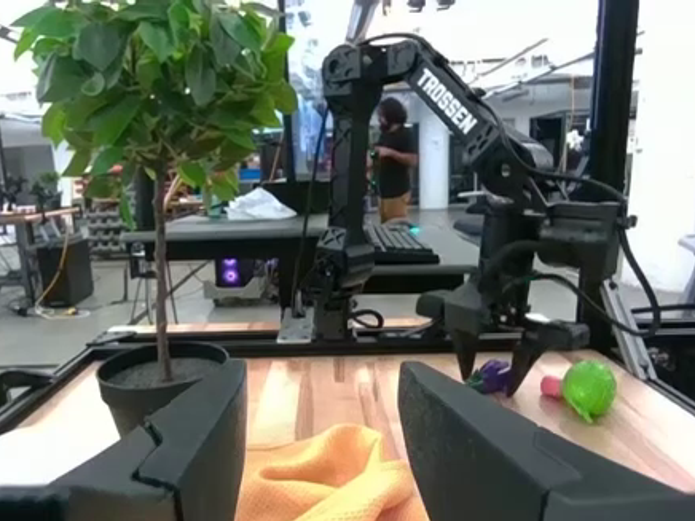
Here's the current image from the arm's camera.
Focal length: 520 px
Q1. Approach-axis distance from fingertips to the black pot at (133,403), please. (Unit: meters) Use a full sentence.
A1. Along the tool axis, the black pot at (133,403) sits beyond the tool tip by 0.304 m.

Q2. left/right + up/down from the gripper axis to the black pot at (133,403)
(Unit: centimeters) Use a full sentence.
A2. Aligning the claw with the black pot at (133,403) in the end effector's frame takes 14.1 cm left and 19.8 cm down.

